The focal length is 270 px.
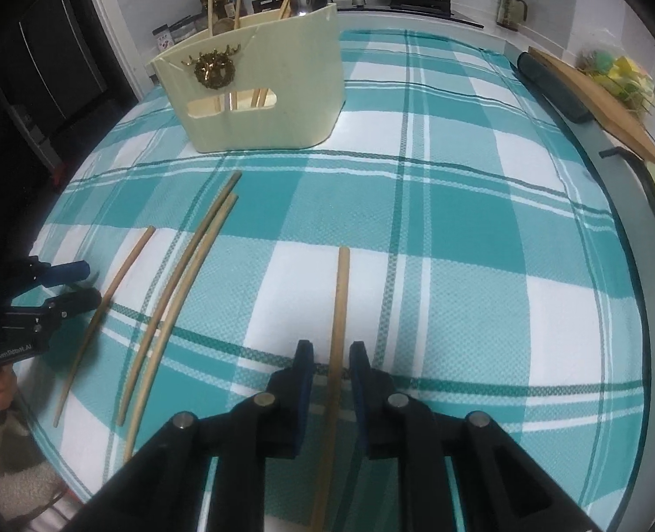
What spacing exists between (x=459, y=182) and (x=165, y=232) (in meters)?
0.253

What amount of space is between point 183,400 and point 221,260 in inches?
3.96

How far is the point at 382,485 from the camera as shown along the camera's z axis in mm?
103

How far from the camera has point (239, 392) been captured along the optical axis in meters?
0.137

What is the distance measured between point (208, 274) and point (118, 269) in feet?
0.361

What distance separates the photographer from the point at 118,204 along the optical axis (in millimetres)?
239

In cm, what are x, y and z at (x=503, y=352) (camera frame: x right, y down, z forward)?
(10.5, 5.1, 12.8)

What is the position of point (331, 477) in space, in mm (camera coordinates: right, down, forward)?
(2, 111, 109)

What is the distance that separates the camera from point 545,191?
18.0 centimetres

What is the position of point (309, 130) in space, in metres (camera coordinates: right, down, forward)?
(-0.016, -0.119, 0.213)

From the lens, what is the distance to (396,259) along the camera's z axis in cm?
16.6

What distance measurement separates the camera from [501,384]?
0.392 feet

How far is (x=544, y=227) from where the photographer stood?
0.536 ft

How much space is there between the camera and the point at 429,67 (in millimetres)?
318

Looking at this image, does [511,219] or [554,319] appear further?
[511,219]

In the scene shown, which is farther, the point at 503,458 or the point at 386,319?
the point at 386,319

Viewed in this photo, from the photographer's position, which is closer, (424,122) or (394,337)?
(394,337)

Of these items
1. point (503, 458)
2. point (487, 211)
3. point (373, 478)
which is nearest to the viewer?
point (503, 458)

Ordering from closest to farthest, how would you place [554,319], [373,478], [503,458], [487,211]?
[503,458], [373,478], [554,319], [487,211]

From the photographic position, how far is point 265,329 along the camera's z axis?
0.154 metres

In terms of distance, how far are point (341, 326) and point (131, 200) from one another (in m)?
0.270

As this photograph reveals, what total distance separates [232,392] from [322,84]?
23.6cm

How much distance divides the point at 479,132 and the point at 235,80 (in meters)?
0.238
